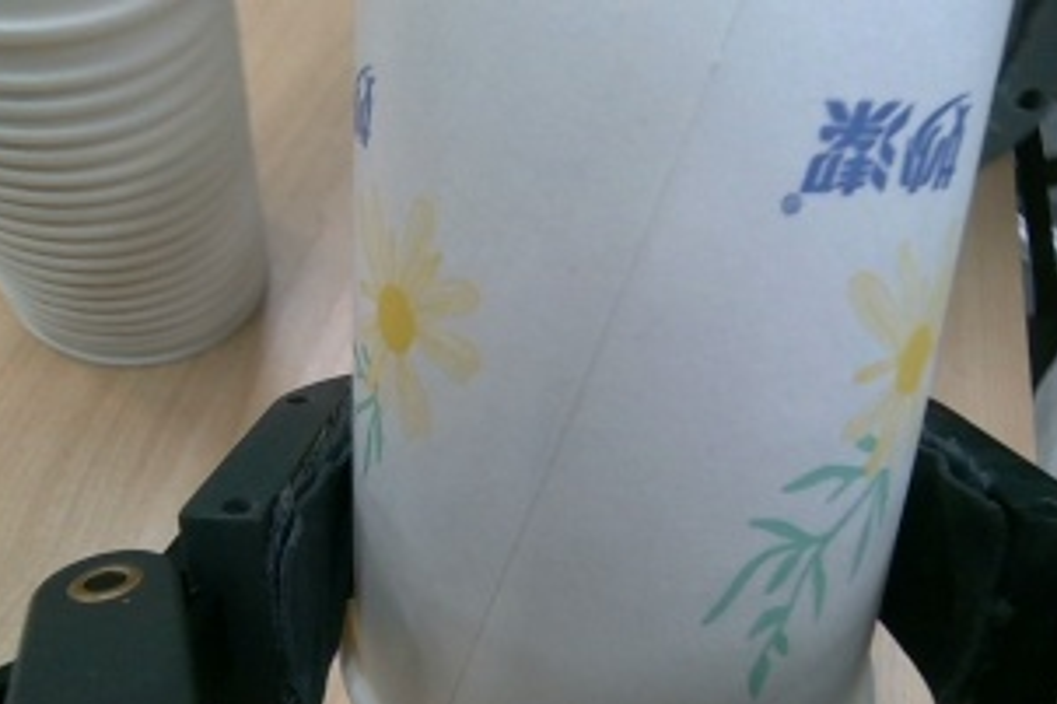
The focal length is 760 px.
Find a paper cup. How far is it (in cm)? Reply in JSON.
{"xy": [666, 176], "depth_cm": 5.6}
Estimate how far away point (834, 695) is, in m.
0.079
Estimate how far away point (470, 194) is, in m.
0.060
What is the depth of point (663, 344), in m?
0.060
